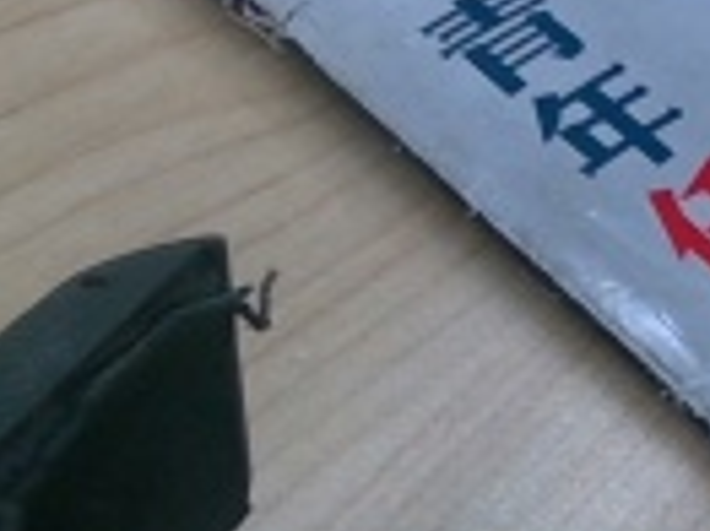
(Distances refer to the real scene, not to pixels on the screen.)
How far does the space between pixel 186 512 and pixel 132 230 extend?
0.222ft

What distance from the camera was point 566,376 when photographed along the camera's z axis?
0.134 metres

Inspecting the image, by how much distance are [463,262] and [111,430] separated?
2.85 inches

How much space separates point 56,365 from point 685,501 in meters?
0.075

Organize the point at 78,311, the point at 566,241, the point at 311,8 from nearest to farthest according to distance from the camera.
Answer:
the point at 78,311 < the point at 566,241 < the point at 311,8

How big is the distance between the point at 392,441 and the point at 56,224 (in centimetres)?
5.1

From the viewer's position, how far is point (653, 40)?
152 millimetres

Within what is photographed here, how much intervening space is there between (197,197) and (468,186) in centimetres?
3.5

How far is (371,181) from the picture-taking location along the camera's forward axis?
15.2cm

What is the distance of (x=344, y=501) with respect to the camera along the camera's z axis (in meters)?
0.130

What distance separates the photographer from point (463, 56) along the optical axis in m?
0.153

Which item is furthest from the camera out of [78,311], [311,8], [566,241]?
[311,8]

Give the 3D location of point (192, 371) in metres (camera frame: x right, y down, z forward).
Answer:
(-0.011, 0.007, 0.088)

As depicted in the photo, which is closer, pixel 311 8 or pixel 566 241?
pixel 566 241

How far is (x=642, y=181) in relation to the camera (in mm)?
139

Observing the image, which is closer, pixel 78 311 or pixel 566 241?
pixel 78 311

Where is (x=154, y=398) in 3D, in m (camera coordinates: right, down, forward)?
(-0.013, 0.009, 0.083)

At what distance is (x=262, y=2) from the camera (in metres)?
0.160

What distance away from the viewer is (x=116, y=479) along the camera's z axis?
0.079 meters

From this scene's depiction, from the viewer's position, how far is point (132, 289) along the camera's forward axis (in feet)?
0.279

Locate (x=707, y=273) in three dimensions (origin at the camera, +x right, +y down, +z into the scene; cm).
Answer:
(4.1, 0.1, 13.1)
